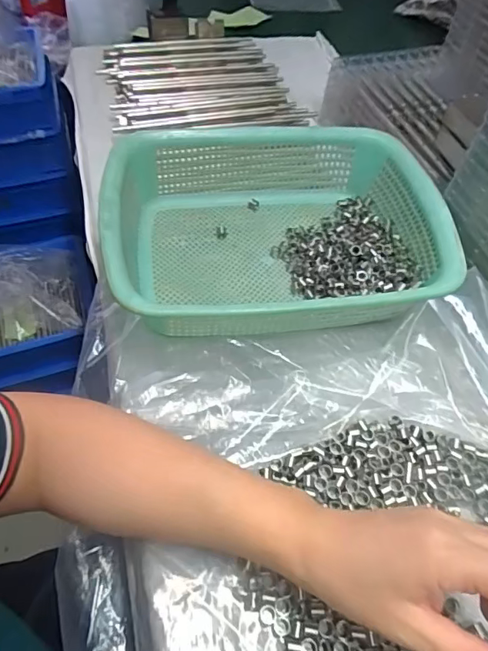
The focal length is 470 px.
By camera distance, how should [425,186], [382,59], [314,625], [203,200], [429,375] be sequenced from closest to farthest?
[314,625], [429,375], [425,186], [203,200], [382,59]

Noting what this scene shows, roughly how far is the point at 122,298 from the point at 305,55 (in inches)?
26.79

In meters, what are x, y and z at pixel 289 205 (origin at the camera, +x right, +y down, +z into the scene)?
(0.050, -0.132, 0.524)

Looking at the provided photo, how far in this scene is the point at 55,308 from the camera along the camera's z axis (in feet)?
3.206

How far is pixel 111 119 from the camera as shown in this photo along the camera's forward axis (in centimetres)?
62.3

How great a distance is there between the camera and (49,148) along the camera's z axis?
1073mm

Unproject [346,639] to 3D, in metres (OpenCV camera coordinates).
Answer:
(0.061, 0.187, 0.282)

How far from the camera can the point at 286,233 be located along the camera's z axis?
19.60 inches

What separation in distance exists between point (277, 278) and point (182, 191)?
5.44 inches

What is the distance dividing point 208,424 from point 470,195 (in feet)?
0.965

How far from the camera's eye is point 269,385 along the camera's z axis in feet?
1.232

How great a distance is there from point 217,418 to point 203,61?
1.818 feet

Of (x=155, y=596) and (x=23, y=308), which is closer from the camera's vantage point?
(x=155, y=596)

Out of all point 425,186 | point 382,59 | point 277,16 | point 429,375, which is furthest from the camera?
point 277,16

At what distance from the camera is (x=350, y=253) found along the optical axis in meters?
0.468

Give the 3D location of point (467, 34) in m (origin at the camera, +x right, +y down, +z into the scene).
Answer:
(0.283, -0.369, 0.601)

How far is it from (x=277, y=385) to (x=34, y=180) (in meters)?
0.969

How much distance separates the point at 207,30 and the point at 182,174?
40.5cm

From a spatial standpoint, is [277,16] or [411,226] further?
[277,16]

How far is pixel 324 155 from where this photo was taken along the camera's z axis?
50.2 centimetres

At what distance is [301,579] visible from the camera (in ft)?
0.815

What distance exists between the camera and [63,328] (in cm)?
96.4
